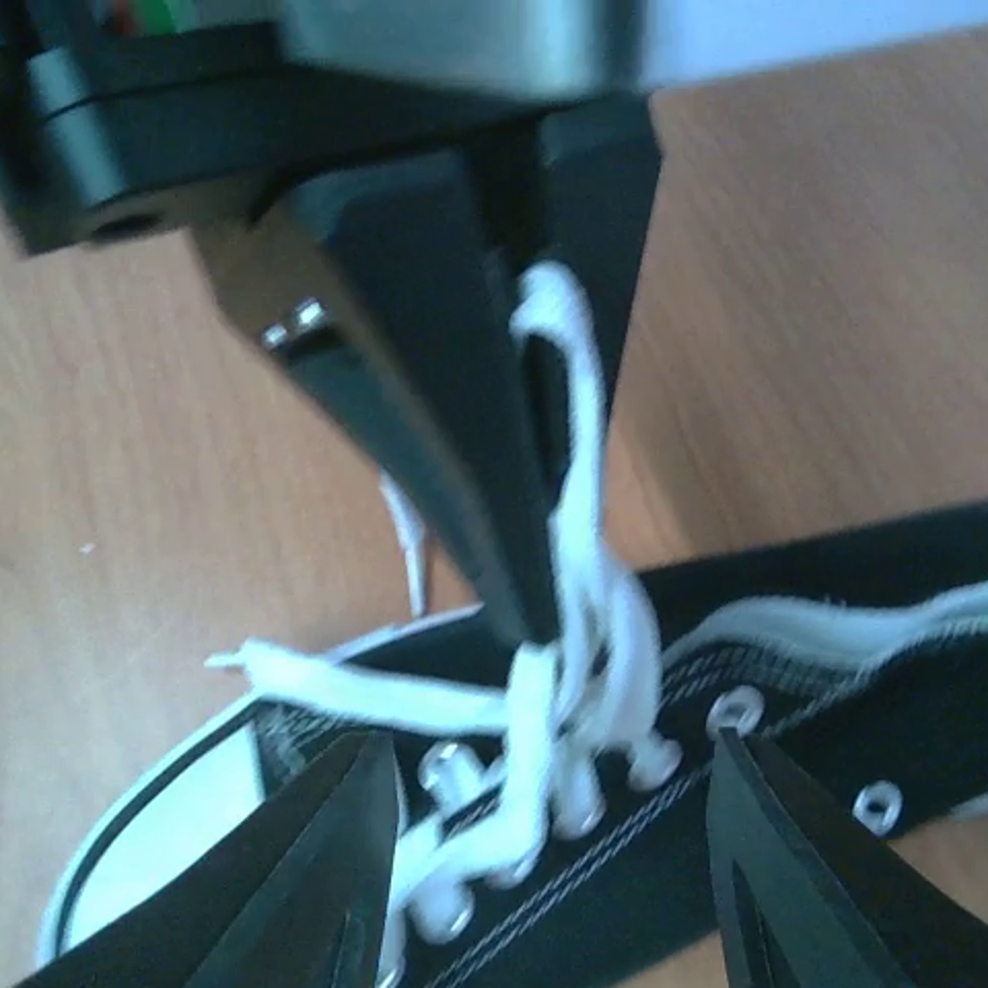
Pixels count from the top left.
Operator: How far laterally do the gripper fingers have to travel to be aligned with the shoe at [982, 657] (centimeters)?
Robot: 8.3 right
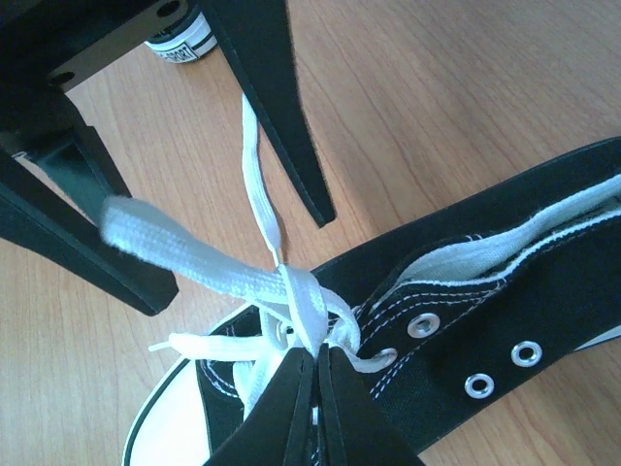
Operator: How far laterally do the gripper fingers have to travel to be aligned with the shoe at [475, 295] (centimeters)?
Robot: 4.7 right
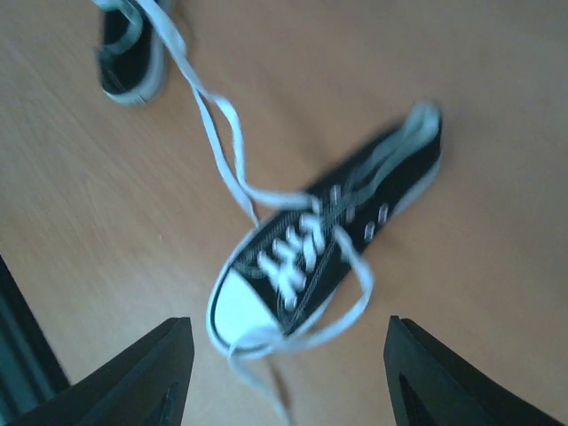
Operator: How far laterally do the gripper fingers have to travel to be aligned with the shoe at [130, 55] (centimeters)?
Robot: 16.0 left
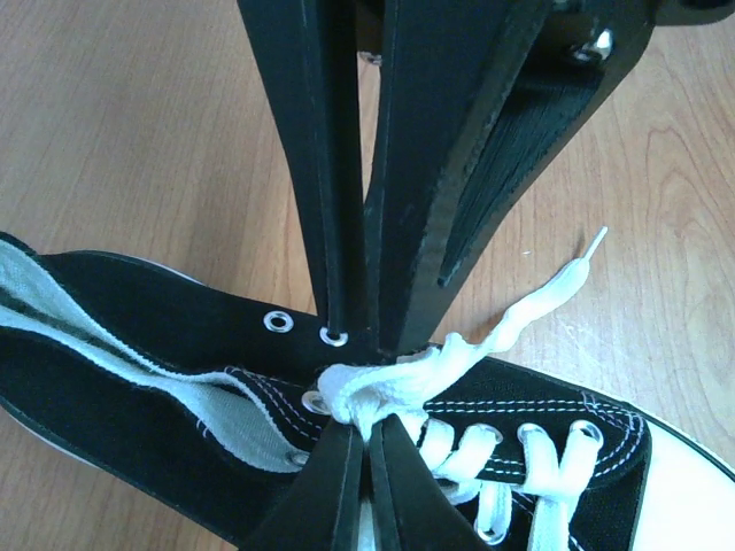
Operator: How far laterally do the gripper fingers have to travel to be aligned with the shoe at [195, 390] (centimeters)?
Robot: 4.4 left
